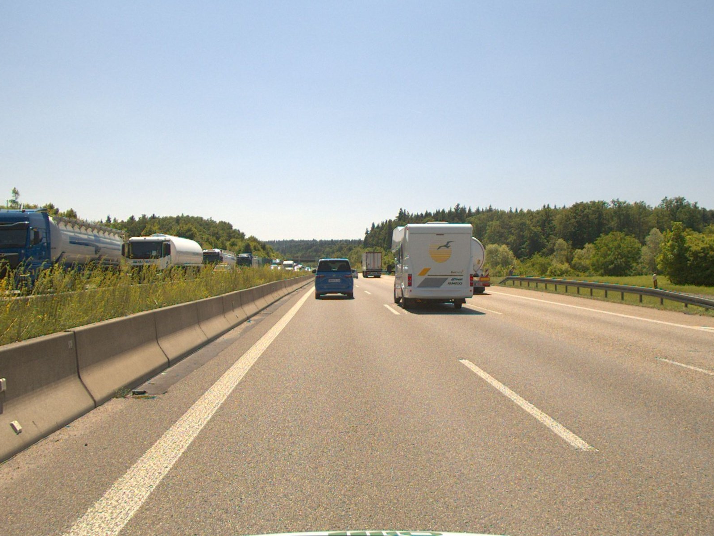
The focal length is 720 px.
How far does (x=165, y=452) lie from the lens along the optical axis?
5898mm

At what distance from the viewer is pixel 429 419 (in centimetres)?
729

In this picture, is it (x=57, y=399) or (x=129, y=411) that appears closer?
(x=57, y=399)

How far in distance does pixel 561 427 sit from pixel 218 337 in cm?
998

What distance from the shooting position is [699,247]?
53749mm

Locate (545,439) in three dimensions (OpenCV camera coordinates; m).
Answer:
(1.68, 1.46, 6.45)

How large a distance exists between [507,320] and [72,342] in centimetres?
1509

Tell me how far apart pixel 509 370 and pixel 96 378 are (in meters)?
5.81

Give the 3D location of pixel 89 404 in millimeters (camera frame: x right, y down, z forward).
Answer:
(-2764, 1350, 7419)

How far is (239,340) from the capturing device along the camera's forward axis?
49.0 ft

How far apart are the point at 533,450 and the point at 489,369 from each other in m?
4.64

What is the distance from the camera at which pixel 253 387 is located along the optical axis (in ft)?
29.9

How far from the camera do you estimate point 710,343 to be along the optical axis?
47.5ft

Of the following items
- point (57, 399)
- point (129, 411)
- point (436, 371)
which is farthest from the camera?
point (436, 371)

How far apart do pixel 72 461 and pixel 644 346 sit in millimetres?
11260

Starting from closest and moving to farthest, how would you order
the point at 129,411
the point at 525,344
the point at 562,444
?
the point at 562,444
the point at 129,411
the point at 525,344

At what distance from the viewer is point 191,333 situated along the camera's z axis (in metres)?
13.5

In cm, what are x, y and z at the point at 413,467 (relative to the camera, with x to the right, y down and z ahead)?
(43, 144, 550)

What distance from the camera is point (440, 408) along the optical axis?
784 centimetres

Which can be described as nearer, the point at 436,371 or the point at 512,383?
the point at 512,383

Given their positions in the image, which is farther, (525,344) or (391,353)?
(525,344)

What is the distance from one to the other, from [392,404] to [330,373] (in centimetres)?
235

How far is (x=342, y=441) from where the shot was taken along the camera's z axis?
630 cm
